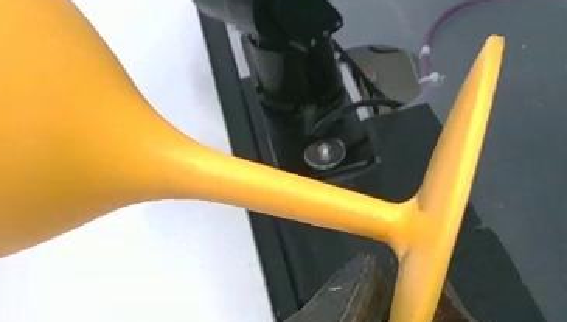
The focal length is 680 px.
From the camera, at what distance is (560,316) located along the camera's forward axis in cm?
36.8

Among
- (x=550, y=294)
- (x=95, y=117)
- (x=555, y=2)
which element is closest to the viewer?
(x=95, y=117)

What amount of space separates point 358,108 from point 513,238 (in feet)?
0.539

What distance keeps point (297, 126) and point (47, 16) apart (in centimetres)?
39.5

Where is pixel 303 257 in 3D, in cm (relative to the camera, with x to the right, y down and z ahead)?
(1.5, 6.2, 43.8)

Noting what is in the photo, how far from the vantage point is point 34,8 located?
123mm

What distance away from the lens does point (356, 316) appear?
0.106m

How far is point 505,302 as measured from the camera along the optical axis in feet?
1.247

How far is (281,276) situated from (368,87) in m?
0.184

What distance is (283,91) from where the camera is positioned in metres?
0.514

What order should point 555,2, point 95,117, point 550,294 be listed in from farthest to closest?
point 555,2, point 550,294, point 95,117

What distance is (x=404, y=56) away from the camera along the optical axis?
56.6 cm

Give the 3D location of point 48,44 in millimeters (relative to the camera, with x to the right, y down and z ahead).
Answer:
(-38, -19, 122)

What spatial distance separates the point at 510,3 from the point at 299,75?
9.30 inches

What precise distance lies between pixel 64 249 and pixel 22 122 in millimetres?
392

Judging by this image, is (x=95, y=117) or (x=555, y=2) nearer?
(x=95, y=117)

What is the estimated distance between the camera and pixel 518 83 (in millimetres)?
522

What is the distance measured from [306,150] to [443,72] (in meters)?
0.141

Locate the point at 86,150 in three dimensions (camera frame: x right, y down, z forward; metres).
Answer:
(-0.032, -0.002, 0.123)

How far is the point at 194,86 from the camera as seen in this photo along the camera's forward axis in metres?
0.596

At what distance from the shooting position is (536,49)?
551 millimetres

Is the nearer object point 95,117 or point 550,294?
point 95,117
